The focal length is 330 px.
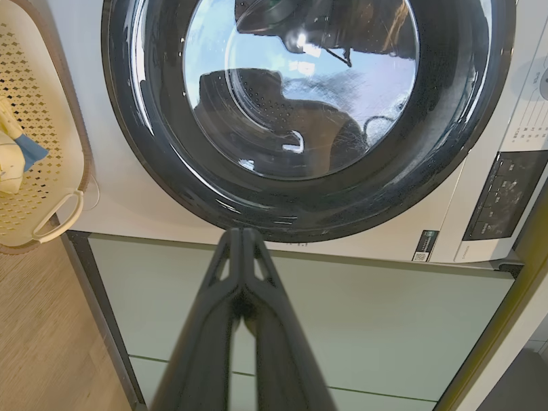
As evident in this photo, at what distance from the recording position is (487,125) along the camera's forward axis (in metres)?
0.40

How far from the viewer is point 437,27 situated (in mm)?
371

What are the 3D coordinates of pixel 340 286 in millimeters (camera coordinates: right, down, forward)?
(118, 145, 614)

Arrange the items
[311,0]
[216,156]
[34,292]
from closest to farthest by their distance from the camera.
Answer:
1. [311,0]
2. [216,156]
3. [34,292]

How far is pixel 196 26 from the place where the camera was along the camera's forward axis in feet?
1.35

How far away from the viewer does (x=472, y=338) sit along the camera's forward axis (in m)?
0.64

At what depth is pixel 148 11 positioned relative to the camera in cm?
37.2

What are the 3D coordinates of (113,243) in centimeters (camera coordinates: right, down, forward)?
(-31.5, 7.7, 62.9)

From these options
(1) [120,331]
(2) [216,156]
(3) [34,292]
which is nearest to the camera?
(2) [216,156]

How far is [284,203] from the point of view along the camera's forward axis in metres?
0.50

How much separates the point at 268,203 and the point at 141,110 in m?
0.23

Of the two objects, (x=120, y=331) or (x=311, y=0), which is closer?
(x=311, y=0)

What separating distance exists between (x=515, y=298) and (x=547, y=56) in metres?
0.38

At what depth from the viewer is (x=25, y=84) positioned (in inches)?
17.30

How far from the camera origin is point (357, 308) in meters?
0.64

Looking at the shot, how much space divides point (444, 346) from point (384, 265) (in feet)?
0.77

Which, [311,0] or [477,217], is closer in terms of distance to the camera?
[311,0]

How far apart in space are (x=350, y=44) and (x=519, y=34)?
184 millimetres

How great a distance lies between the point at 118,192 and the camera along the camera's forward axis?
558 millimetres

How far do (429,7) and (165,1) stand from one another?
0.988 ft

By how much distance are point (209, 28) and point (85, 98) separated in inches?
8.74

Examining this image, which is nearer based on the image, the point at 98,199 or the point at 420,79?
the point at 420,79

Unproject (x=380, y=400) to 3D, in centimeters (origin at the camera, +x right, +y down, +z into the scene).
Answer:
(24.0, 44.4, 79.2)
